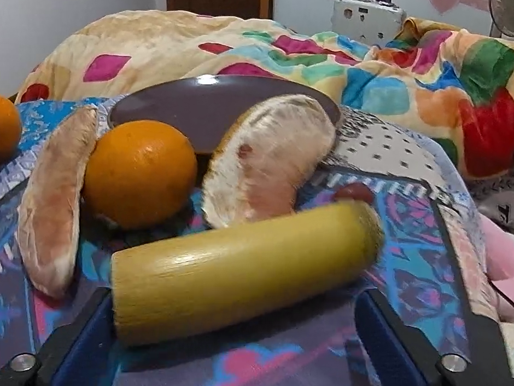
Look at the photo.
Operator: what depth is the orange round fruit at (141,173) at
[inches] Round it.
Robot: 6
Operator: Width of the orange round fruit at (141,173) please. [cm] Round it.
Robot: 5
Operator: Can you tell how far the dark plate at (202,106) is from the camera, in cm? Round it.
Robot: 30
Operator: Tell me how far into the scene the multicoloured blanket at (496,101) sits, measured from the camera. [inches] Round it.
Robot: 17
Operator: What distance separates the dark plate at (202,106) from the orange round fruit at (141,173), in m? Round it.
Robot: 0.17
